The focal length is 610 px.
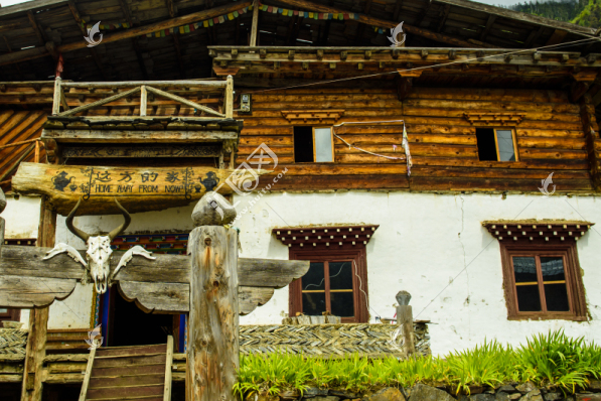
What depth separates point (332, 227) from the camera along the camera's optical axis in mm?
12984

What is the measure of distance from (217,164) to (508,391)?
22.1 ft

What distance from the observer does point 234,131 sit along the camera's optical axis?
1107 cm

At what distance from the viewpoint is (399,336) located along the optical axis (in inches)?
397

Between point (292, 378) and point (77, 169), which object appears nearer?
point (292, 378)

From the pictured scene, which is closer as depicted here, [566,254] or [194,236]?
[194,236]

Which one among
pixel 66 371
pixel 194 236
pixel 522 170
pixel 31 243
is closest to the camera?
pixel 194 236

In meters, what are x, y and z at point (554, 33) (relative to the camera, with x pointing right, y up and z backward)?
(6.16, 4.08, -15.29)

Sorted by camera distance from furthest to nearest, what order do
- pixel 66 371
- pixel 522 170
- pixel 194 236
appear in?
pixel 522 170 > pixel 66 371 > pixel 194 236

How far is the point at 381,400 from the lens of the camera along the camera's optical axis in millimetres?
6000

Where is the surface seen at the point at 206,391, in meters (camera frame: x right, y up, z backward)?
(-0.86, -1.73, -5.50)

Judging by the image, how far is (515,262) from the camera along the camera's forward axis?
44.4 ft

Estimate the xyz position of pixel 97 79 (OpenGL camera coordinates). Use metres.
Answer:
(-5.73, 3.42, -16.53)

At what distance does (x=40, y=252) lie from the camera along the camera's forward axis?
572 centimetres

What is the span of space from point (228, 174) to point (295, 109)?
181 inches

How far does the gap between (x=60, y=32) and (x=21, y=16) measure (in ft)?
3.38

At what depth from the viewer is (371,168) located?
14.5 m

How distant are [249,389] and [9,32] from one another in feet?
40.9

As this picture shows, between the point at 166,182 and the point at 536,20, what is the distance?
32.9 feet

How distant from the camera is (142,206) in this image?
38.1ft

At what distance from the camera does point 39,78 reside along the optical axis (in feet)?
52.5

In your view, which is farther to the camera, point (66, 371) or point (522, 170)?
point (522, 170)

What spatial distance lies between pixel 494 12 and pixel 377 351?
369 inches
